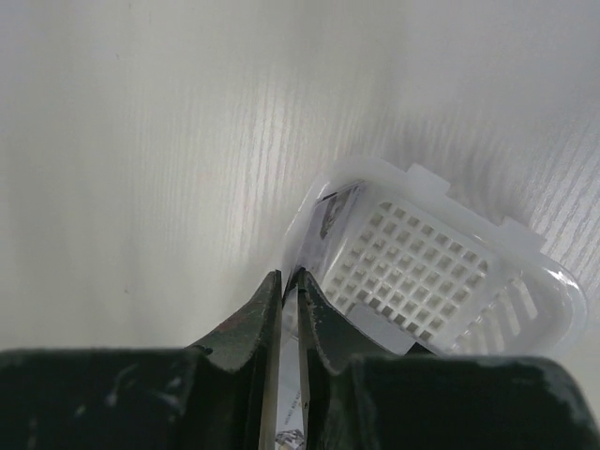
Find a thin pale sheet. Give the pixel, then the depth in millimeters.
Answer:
(288, 376), 218 millimeters

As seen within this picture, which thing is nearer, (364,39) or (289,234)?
(364,39)

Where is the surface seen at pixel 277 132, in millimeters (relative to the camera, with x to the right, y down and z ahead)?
(-11, -47, 180)

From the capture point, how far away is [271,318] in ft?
0.310

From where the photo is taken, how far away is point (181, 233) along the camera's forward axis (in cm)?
22.5

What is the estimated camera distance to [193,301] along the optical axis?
24.0 centimetres

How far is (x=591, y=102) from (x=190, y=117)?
6.96 inches

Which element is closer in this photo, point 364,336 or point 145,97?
point 364,336

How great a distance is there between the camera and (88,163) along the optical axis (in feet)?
0.774

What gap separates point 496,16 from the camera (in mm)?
134

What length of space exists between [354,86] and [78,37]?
0.541 feet

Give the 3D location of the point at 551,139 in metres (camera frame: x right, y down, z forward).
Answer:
(0.097, -0.034, 0.139)

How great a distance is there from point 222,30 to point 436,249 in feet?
0.473

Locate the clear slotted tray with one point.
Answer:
(412,179)

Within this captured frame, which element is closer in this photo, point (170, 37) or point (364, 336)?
point (364, 336)

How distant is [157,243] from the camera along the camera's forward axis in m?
0.236

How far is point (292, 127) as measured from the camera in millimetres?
177

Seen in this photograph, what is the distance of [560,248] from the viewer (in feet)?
0.492

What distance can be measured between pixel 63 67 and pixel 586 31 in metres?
0.261
